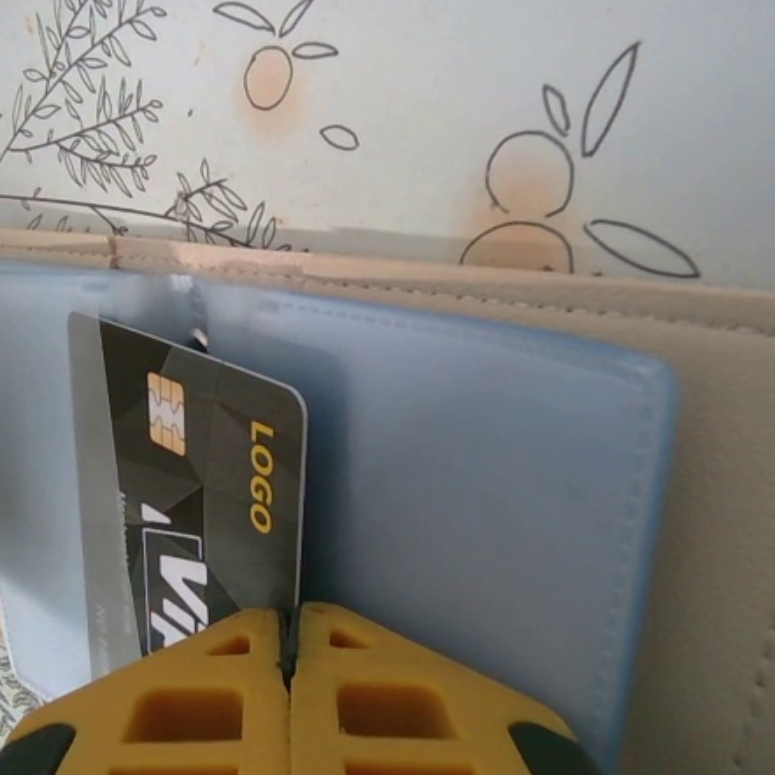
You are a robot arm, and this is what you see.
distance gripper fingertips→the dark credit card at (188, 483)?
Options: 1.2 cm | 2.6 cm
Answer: 2.6 cm
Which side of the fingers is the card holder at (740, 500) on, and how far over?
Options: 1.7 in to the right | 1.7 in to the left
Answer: 1.7 in to the right
